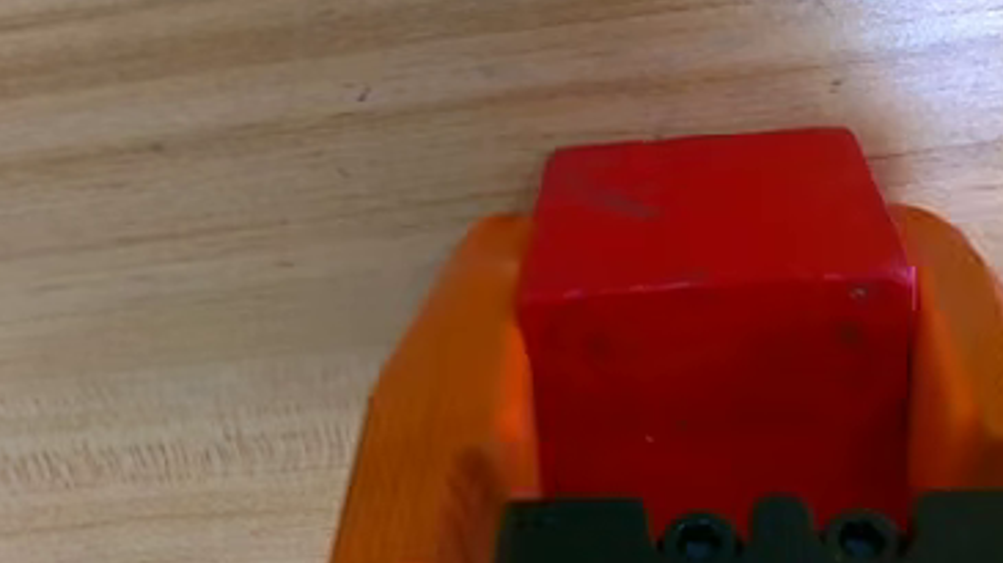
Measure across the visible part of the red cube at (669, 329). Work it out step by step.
Physical span ≈ 4.0 cm
Endpoints: (520, 327), (915, 333)
Span in the image = √((915 − 520)² + (333 − 327)²) = 395 px
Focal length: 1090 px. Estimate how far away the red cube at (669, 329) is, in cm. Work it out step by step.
Depth = focal length × physical span ÷ span in the image = 1090 × 4.0 ÷ 395 = 11.0 cm
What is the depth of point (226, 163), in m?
0.147
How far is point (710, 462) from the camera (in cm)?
11.7
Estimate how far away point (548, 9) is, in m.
0.137
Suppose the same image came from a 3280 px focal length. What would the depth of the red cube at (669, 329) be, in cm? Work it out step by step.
Depth = focal length × physical span ÷ span in the image = 3280 × 4.0 ÷ 395 = 33.2 cm
